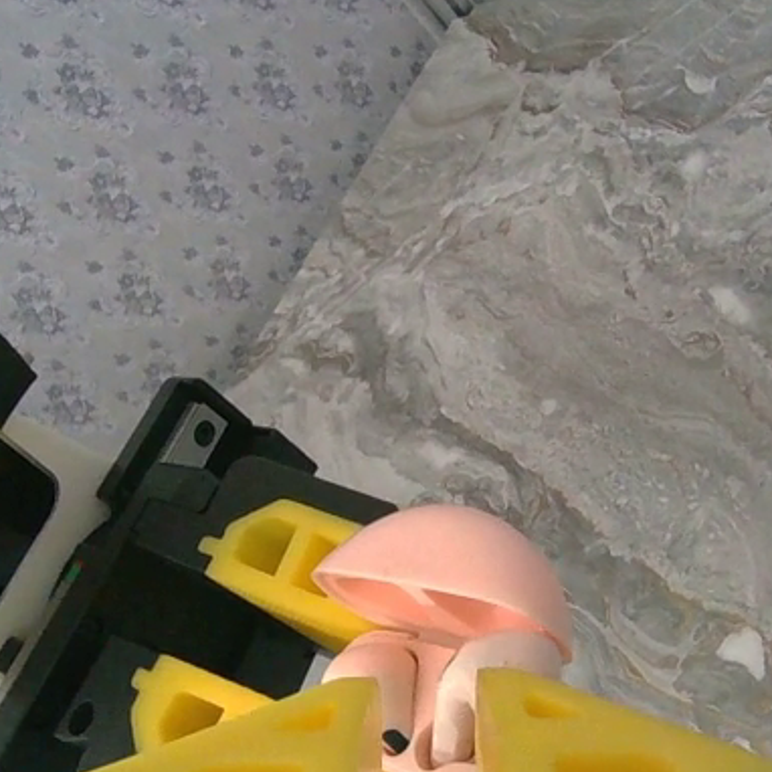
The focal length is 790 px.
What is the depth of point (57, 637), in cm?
15.2
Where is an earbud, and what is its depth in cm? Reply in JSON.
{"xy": [389, 663], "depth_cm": 12.6}
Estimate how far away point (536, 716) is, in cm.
8.0
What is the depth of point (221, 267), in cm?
74.3
